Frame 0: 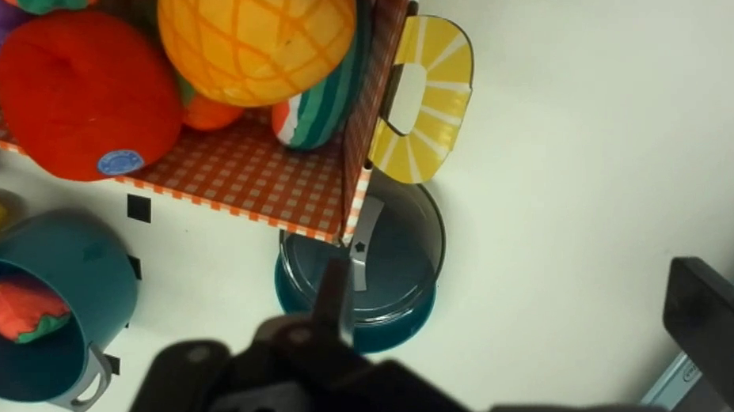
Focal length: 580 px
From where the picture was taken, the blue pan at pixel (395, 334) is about 42.5 cm away.
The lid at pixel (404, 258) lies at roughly 39.5 cm from the camera.
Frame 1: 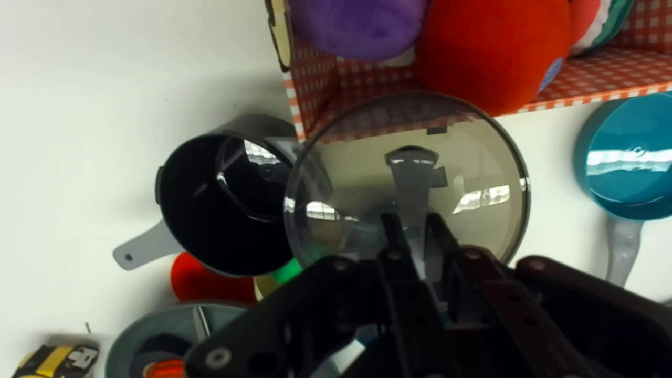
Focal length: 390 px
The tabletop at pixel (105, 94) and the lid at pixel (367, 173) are 28.1 cm apart.
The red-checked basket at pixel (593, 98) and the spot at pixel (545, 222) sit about 16.2 cm from each other.
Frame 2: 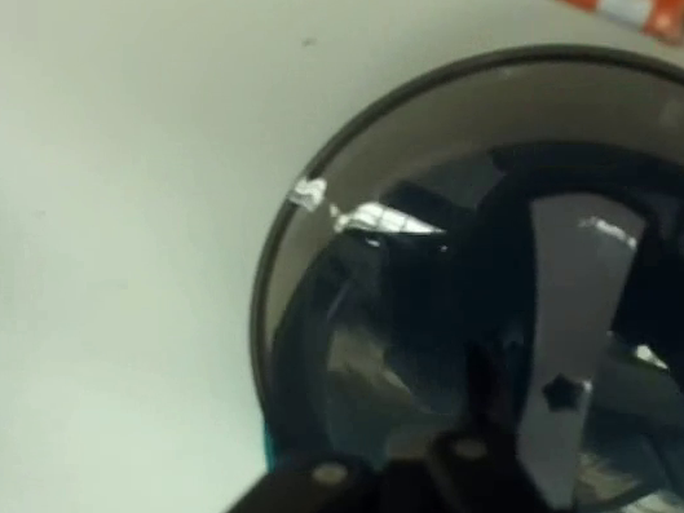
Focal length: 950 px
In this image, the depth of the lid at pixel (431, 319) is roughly 17.1 cm.
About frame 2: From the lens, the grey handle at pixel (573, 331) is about 16.4 cm away.
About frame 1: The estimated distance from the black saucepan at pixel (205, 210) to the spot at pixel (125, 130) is 11.2 cm.
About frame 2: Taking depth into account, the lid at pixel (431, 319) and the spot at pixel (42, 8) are 10.8 cm apart.
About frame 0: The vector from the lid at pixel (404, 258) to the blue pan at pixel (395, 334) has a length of 6.6 cm.
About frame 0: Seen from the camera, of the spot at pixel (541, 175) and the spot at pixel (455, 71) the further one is the spot at pixel (541, 175).
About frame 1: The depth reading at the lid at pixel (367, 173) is 17.5 cm.
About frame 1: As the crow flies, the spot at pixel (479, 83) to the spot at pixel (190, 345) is 38.3 cm.
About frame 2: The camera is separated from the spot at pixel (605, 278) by 16.1 cm.
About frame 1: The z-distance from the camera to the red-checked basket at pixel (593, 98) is 23.0 cm.
